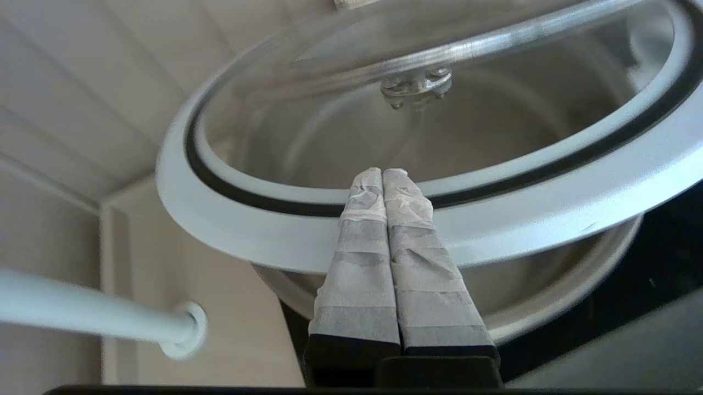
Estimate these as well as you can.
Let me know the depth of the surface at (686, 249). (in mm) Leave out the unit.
322
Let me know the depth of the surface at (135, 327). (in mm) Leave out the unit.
313
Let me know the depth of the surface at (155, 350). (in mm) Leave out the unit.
378
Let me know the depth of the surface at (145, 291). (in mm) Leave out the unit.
418
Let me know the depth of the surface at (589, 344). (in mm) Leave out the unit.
302
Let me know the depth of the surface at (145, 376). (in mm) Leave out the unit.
367
